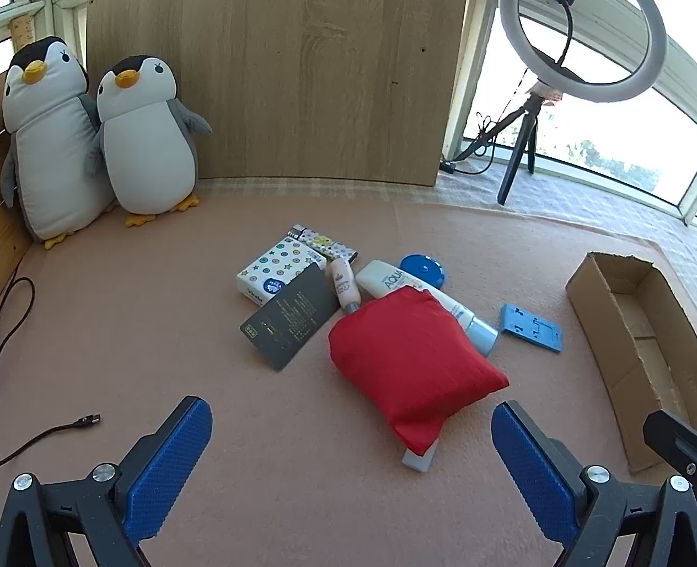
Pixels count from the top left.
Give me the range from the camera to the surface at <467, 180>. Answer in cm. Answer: The camera is 52.8 centimeters from the surface at <467, 180>.
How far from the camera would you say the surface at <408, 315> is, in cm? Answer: Roughly 26.3 centimeters.
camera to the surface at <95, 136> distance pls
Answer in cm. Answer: The camera is 31.8 centimeters from the surface at <95, 136>.
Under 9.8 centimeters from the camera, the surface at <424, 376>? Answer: no
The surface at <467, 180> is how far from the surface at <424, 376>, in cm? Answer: The distance is about 40.8 centimeters.
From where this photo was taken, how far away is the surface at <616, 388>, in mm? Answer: 260 millimeters.
